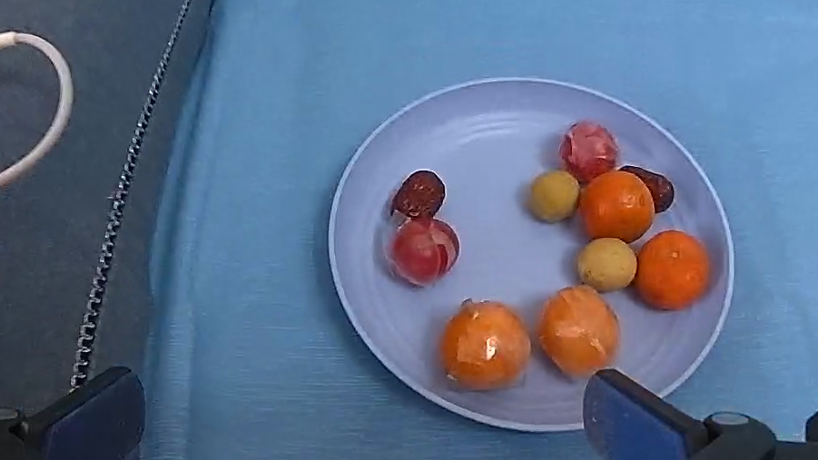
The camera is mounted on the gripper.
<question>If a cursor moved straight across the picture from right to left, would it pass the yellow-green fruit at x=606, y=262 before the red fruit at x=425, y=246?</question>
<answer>yes</answer>
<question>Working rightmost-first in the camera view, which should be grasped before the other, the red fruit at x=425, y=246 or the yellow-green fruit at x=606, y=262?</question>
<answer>the yellow-green fruit</answer>
